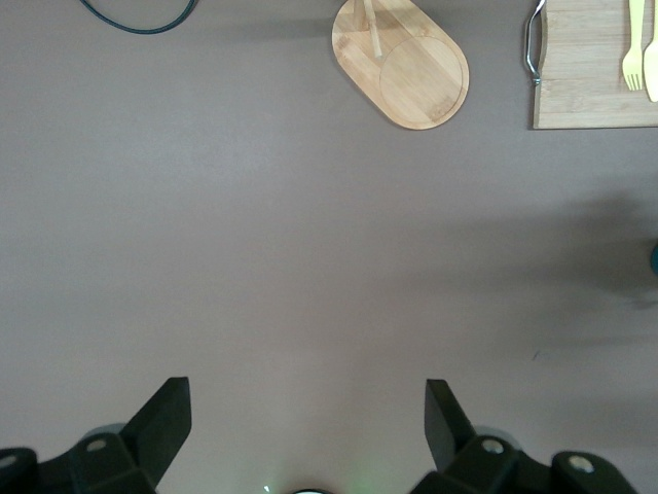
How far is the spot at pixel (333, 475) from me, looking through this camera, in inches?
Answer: Close to 27.3 in.
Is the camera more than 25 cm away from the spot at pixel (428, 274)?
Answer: Yes
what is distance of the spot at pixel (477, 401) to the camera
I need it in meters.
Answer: Estimated at 0.664 m.
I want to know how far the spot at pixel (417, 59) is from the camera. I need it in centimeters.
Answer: The camera is 56.9 cm from the spot at pixel (417, 59).
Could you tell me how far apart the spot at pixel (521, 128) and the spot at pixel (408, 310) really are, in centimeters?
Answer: It comes to 32.5 cm.
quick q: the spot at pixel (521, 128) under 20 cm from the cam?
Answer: No
